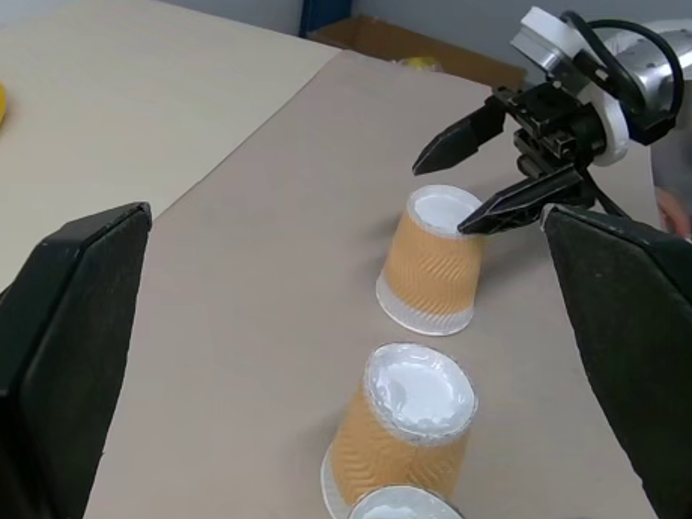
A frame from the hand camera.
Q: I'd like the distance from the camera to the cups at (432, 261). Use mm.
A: 375
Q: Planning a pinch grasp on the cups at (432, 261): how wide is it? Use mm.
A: 60
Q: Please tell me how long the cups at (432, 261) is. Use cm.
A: 9.9
